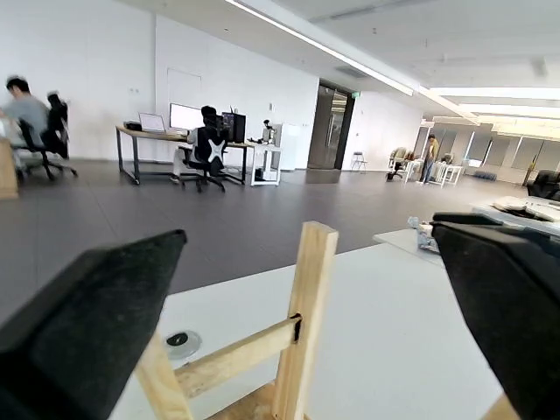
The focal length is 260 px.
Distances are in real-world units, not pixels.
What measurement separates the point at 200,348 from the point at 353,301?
292 millimetres

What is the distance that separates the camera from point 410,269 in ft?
2.326

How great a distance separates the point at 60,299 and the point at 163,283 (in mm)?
28

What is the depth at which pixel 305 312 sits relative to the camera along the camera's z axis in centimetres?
23.7

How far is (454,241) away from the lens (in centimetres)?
8.2

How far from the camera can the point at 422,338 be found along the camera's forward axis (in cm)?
45.1

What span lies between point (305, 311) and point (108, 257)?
0.652 feet

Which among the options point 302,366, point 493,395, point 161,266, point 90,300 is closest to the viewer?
point 90,300

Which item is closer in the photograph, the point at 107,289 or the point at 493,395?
the point at 107,289

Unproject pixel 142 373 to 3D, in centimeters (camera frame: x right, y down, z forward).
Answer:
(-9.2, 9.0, 15.9)

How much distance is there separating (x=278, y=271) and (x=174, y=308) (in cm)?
22.2

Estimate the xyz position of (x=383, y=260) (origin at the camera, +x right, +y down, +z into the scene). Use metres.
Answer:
(0.246, 0.103, 0.739)

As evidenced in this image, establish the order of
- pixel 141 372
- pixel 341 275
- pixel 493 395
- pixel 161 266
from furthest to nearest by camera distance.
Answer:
pixel 341 275 > pixel 493 395 > pixel 141 372 > pixel 161 266

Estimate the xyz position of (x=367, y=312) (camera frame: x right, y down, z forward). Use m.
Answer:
(0.133, 0.167, 0.495)

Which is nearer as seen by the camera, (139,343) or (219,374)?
(139,343)

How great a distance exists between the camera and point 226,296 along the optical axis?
1.538 ft

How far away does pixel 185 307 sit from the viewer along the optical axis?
428mm

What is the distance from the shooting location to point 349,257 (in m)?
0.709

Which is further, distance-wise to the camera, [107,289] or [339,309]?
[339,309]

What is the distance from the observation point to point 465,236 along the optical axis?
0.078 meters

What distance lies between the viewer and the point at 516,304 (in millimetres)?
60

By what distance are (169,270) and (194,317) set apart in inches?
14.78
